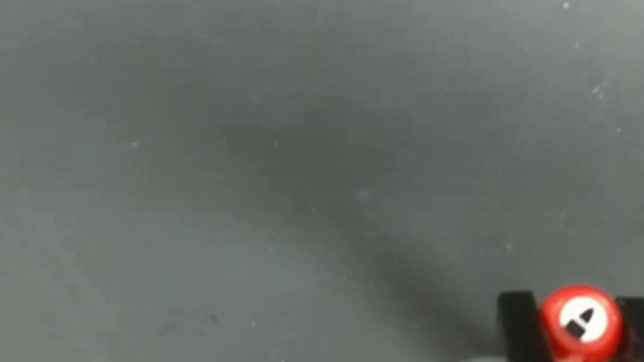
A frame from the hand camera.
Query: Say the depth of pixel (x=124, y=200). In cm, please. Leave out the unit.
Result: 24.9
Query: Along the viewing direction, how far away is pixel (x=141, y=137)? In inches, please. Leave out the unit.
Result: 9.5
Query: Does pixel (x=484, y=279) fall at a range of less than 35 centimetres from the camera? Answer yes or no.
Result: Yes.
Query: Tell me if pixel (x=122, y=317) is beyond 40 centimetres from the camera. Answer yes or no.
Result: No.
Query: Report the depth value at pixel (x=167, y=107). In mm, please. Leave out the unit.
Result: 238
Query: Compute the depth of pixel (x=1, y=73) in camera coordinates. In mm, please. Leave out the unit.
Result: 235
